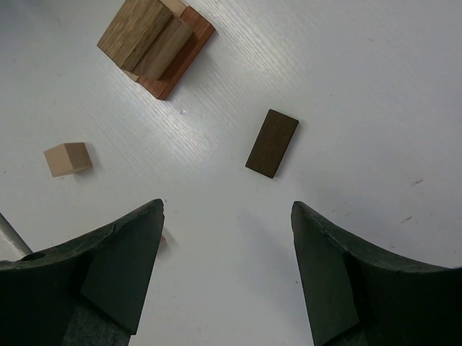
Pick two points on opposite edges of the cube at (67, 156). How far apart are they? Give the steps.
Physical size ≈ 3.3 cm
Edge pixels: (63, 143), (72, 172)
Size in pixels = √((72 - 63)² + (172 - 143)²) = 30 px
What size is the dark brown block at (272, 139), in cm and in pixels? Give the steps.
Physical size ≈ 5.9 cm
Edge pixels: (258, 172), (284, 115)
Size in pixels = √((284 - 258)² + (172 - 115)²) = 63 px
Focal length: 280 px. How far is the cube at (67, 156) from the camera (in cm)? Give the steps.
Distance = focal length · physical size / size in pixels = 280 · 3.3 / 30 = 30.8 cm
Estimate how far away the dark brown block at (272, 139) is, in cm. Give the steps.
Distance = focal length · physical size / size in pixels = 280 · 5.9 / 63 = 26.2 cm
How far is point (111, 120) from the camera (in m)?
0.316
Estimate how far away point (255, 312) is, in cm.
30.9
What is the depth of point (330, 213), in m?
0.277
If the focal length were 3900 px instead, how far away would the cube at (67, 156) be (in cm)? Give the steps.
Distance = focal length · physical size / size in pixels = 3900 · 3.3 / 30 = 429.0 cm
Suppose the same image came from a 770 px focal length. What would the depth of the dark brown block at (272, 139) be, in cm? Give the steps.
Distance = focal length · physical size / size in pixels = 770 · 5.9 / 63 = 72.1 cm
